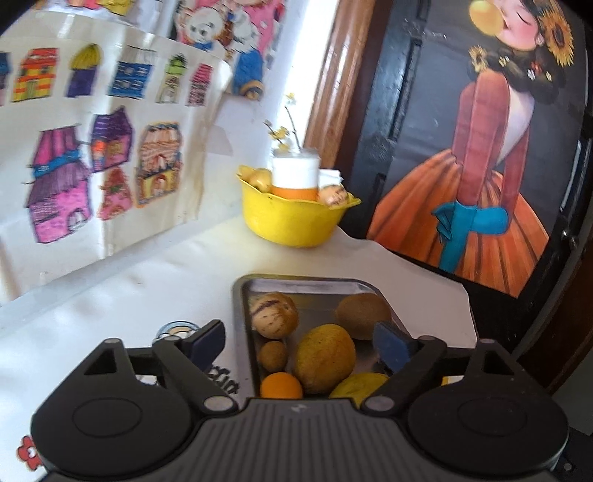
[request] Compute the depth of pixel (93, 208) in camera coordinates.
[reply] The estimated depth of pixel (93, 208) from the camera is 23.0 centimetres.
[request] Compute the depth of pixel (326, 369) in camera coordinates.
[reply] The estimated depth of pixel (326, 369) from the camera is 21.0 centimetres.
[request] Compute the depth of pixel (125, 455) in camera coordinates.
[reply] The estimated depth of pixel (125, 455) from the camera is 3.6 centimetres.
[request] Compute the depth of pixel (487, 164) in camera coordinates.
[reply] The estimated depth of pixel (487, 164) from the camera is 61.0 centimetres.
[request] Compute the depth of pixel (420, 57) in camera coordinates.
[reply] The estimated depth of pixel (420, 57) from the camera is 54.7 centimetres.
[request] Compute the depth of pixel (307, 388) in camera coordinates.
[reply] The estimated depth of pixel (307, 388) from the camera is 20.9 centimetres.
